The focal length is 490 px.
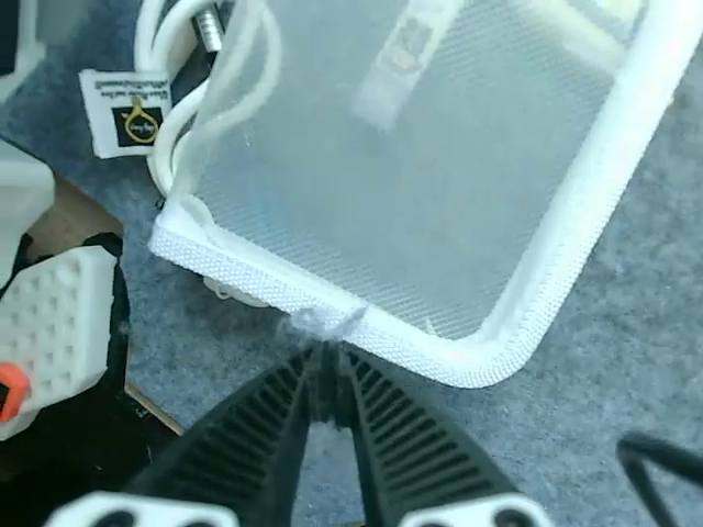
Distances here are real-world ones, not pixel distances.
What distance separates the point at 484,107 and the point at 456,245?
0.050 meters

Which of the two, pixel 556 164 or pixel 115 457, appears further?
pixel 115 457

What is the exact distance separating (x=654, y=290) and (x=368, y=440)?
13.4 centimetres

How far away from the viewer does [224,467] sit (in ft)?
0.282

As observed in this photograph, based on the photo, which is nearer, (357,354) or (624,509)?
(357,354)

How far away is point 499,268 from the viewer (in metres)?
0.182

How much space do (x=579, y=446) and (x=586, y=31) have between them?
0.490ft

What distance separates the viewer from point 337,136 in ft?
0.600

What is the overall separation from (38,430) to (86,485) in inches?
1.17

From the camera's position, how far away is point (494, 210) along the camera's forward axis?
180mm

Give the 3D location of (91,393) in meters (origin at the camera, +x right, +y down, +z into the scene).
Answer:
(-0.109, 0.052, 0.199)

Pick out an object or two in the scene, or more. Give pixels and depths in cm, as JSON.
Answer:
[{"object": "pouch", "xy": [439, 165], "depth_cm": 18.0}, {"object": "small white paper tag", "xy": [130, 110], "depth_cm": 17.6}]

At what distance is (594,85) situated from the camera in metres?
0.171

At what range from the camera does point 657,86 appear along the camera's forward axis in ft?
0.513

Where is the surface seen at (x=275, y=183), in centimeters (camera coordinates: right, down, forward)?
(-3.4, -3.0, 18.7)

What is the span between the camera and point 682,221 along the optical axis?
173mm

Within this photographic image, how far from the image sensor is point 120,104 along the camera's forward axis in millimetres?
175
